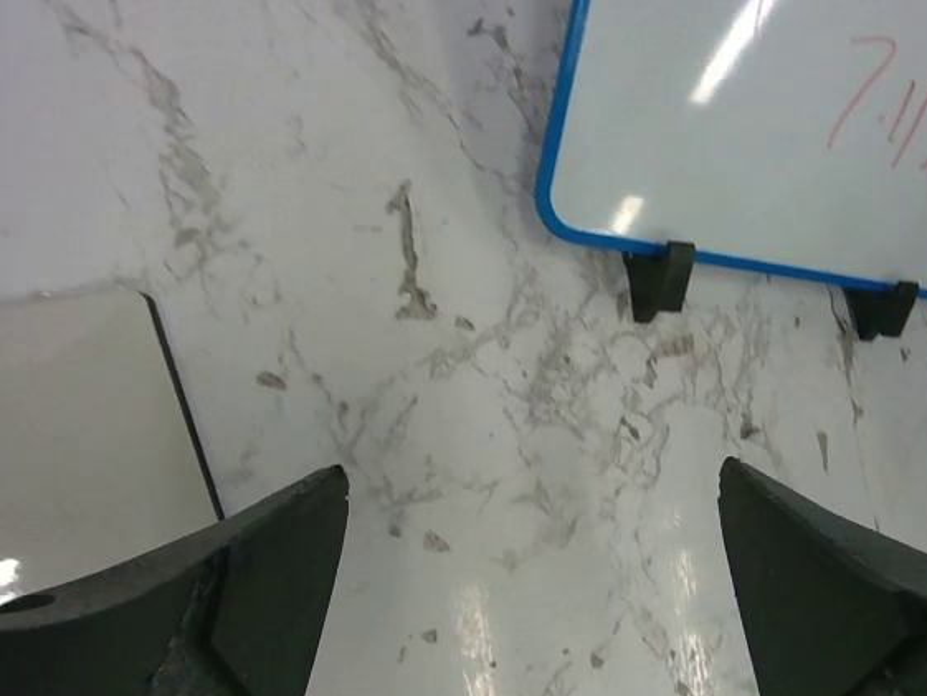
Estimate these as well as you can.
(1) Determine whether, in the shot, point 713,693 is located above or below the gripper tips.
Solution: In the shot, point 713,693 is below the gripper tips.
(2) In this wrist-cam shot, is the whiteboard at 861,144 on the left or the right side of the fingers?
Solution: Right, as far as I can tell.
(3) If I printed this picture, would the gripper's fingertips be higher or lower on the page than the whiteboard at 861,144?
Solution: The gripper's fingertips are lower in the picture.
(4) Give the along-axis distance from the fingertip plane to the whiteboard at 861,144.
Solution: 0.207 m more.
